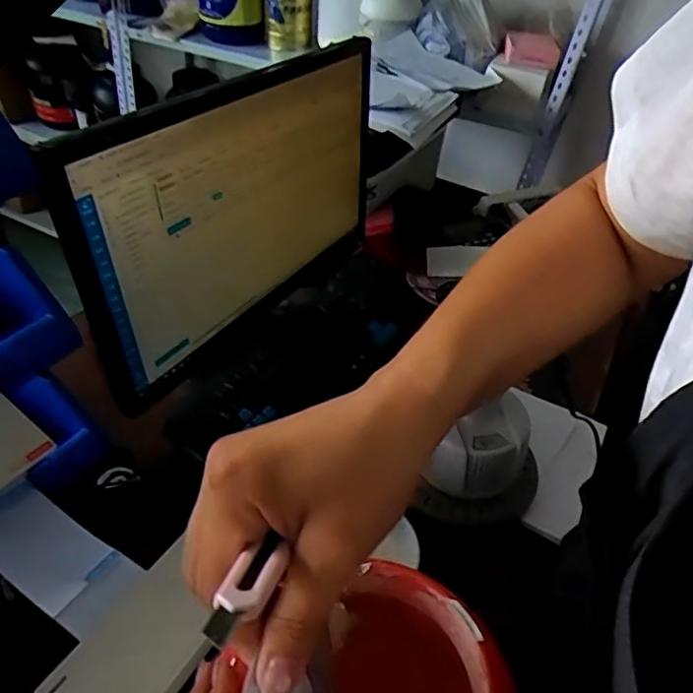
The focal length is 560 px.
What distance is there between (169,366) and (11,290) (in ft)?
0.606

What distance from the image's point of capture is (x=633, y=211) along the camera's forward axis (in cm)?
29.9

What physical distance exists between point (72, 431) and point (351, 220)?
21.19 inches

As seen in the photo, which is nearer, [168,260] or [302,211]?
[168,260]

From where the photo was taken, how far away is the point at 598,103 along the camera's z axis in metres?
1.587

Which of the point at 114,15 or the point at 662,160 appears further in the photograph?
the point at 114,15

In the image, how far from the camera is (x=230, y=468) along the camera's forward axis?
0.201 m

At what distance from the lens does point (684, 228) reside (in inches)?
11.26

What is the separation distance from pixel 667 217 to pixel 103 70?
2720 millimetres

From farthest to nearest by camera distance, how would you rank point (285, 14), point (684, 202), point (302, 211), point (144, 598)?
point (285, 14) → point (302, 211) → point (144, 598) → point (684, 202)

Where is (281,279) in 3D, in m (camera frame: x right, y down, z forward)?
(-0.096, -0.098, 0.818)

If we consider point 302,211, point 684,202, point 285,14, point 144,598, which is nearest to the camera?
point 684,202

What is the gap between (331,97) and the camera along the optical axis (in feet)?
2.636

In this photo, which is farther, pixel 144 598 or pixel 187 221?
pixel 187 221

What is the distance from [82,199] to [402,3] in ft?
4.949

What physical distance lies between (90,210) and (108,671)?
15.55 inches

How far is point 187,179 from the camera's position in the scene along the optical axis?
1.971 ft

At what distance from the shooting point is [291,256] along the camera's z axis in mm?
830

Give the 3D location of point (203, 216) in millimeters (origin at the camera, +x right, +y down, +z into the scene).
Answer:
(-163, -149, 640)

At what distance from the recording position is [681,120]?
0.269m

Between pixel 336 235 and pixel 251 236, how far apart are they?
0.729 ft

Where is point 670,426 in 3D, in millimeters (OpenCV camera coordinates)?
(129, 32, 224)

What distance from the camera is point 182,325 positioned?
0.670m
